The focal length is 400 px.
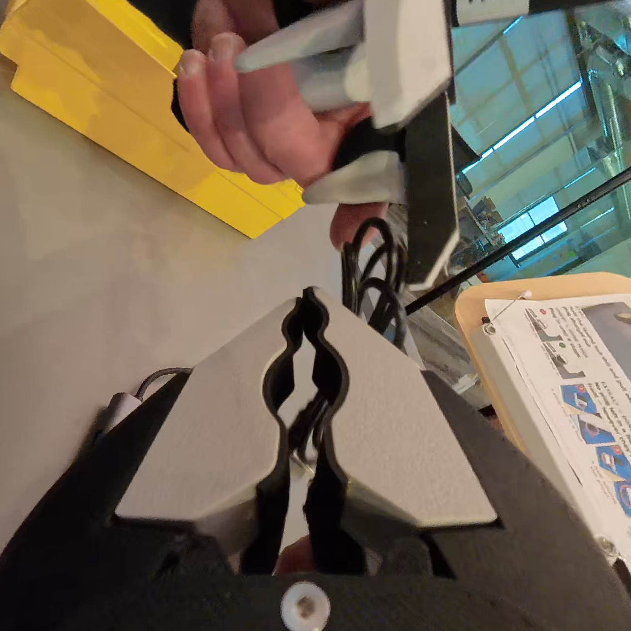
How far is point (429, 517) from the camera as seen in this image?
0.207 ft

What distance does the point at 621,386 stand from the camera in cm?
37.4

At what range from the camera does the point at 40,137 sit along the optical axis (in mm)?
324

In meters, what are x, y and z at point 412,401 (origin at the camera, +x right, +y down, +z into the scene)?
(0.021, 0.019, 0.086)

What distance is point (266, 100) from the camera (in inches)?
6.26

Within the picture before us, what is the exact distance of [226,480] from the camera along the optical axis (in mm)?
68

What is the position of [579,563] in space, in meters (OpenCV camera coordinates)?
(0.038, 0.037, 0.058)

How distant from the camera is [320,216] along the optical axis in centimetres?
76.9

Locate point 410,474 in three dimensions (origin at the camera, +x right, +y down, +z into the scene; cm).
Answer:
(1.7, 2.9, 7.0)

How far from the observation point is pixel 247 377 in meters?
0.09

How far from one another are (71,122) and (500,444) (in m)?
0.42

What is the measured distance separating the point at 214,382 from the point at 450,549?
0.06 metres

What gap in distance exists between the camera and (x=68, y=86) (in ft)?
1.07

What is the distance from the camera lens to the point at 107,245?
1.039 feet
